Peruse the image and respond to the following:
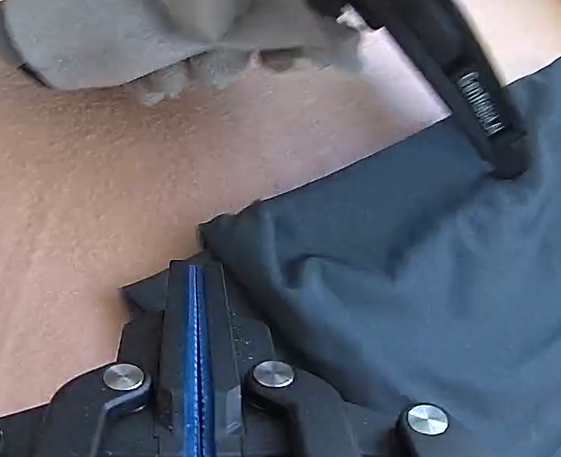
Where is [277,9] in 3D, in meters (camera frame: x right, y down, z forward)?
(0.001, -0.060, 0.128)

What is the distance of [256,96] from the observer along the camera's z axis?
0.203 metres

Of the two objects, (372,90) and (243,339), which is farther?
(372,90)

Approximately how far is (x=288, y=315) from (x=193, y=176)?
6.4cm

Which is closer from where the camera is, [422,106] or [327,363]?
[327,363]

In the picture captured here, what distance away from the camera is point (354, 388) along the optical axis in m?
0.150

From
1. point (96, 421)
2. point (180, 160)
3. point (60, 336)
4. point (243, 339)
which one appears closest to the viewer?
point (96, 421)

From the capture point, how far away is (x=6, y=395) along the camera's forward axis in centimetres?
13.3

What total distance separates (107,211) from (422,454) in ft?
0.445

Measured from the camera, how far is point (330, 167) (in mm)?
196

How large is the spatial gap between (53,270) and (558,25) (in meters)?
0.351

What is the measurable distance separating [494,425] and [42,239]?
17.2cm

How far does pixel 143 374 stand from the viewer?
0.267 feet

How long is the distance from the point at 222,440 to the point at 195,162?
12.7cm

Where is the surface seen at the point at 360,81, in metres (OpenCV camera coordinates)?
(0.038, -0.066, 0.221)

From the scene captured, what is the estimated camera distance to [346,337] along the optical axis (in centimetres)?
15.4

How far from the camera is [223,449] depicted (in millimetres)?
72

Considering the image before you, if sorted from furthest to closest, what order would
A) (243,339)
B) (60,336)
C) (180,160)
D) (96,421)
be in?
1. (180,160)
2. (60,336)
3. (243,339)
4. (96,421)

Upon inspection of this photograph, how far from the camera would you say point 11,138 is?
0.168 meters

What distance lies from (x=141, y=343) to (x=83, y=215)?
0.089m

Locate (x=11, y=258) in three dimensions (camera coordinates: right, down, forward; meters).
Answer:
(-0.090, 0.013, 0.151)

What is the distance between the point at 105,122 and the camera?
181 millimetres

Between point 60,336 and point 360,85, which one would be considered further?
point 360,85
